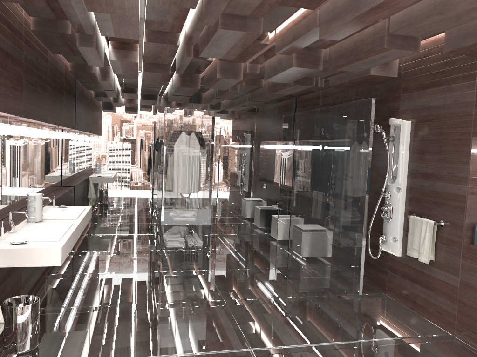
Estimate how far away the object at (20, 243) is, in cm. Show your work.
Opposite edges: (10, 243), (27, 242)
True span ≈ 12.0 cm
Apparent span = √((27 - 10)² + (243 - 242)²) = 17 px
Focal length ≈ 410 px
Distance from the camera = focal length · true span / apparent span = 410 · 12.0 / 17 = 289.4 cm
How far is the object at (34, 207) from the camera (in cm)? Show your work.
Opposite edges: (34, 193), (34, 222)
True span ≈ 25.9 cm
Apparent span = 222 - 193 = 29 px
Distance from the camera = focal length · true span / apparent span = 410 · 25.9 / 29 = 366.2 cm
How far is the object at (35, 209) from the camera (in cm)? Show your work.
Opposite edges: (35, 193), (34, 222)
True span ≈ 26.1 cm
Apparent span = √((35 - 34)² + (222 - 193)²) = 29 px
Distance from the camera = focal length · true span / apparent span = 410 · 26.1 / 29 = 369.0 cm
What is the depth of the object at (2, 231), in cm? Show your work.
Opposite edges: (2, 220), (2, 240)
True span ≈ 13.9 cm
Apparent span = 240 - 220 = 20 px
Distance from the camera = focal length · true span / apparent span = 410 · 13.9 / 20 = 284.9 cm
